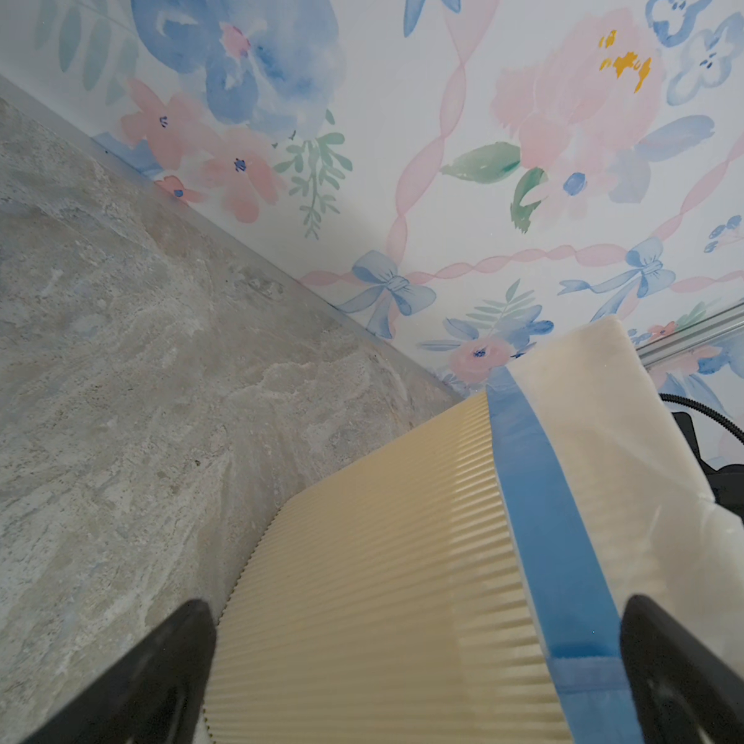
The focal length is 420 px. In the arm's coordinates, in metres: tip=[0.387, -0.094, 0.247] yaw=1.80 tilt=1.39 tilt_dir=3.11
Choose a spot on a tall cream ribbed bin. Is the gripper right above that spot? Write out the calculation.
Tall cream ribbed bin: pixel (378, 637)
Spot straight below the gripper: (13, 721)
Gap right in the image ≈ 0.083 m
Gap up in the image ≈ 0.028 m
Image right, in the arm's axes = (cos(yaw), sin(yaw)) = (cos(1.80), sin(1.80)) = (-0.227, 0.974)
Image up, in the arm's axes = (-sin(yaw), cos(yaw)) = (-0.974, -0.227)
Move = gap right × image right + gap up × image up = 0.083 × (-0.227, 0.974) + 0.028 × (-0.974, -0.227) = (-0.046, 0.074) m
Goal = tip + move = (0.387, -0.094) + (-0.046, 0.074) = (0.341, -0.020) m
Distance to move = √((-0.046)² + 0.074²) = 0.087 m
Lined up (within 0.02 m)? 0.087 ≥ 0.02, so no
